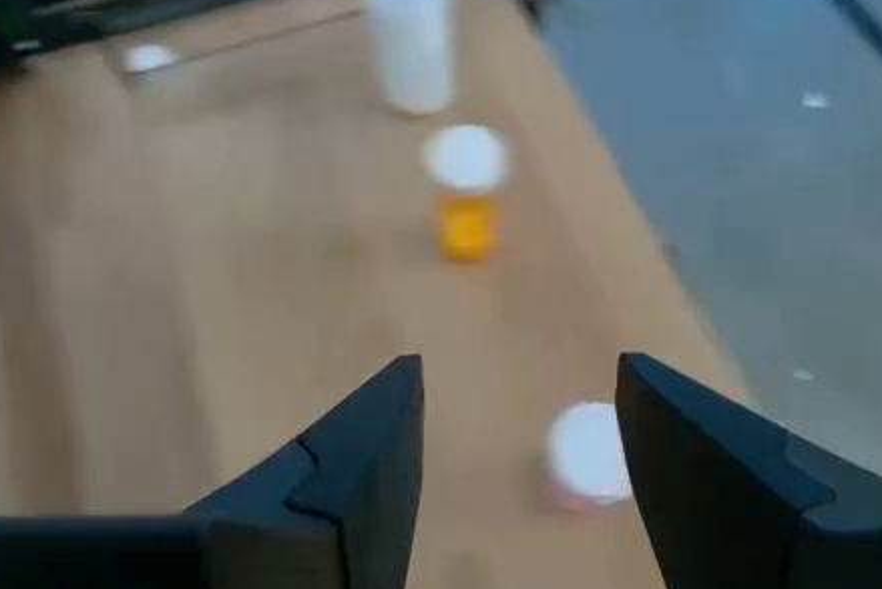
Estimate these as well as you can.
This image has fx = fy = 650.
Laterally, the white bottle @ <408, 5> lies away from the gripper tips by 4 centimetres left.
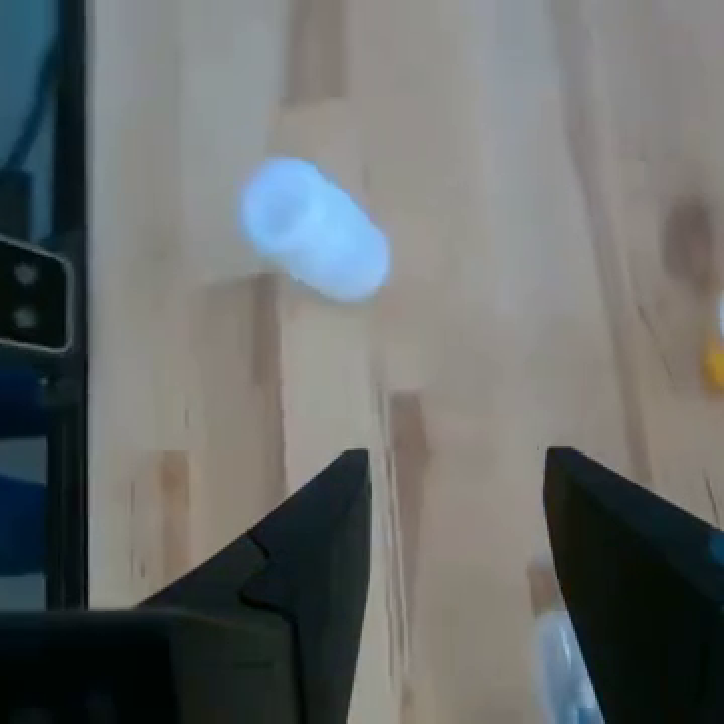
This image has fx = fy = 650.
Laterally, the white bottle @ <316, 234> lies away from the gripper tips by 4 centimetres left.
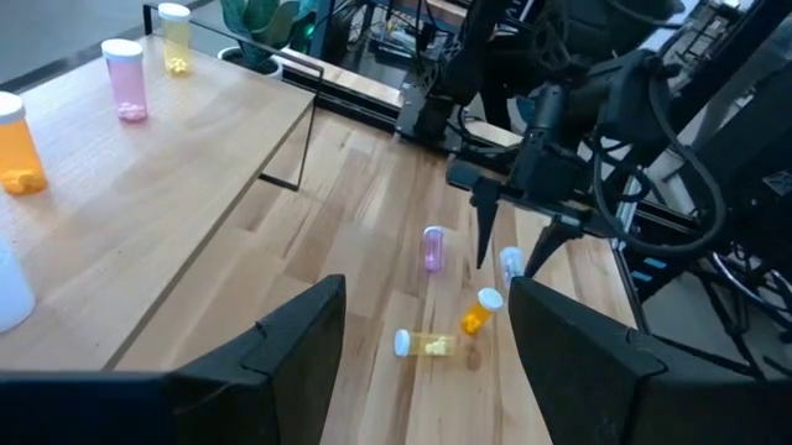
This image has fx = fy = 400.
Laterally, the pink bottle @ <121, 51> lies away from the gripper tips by 22 centimetres left.
